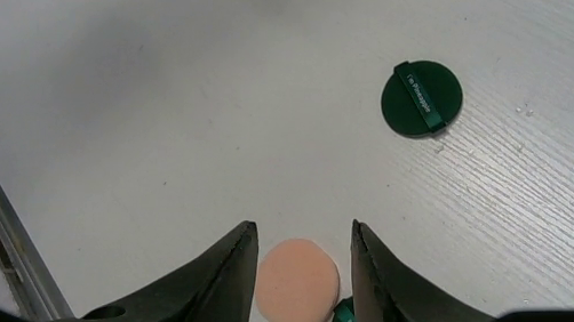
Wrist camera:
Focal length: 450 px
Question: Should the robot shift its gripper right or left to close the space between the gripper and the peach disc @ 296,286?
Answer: Left

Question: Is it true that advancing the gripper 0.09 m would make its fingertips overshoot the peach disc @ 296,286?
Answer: Yep

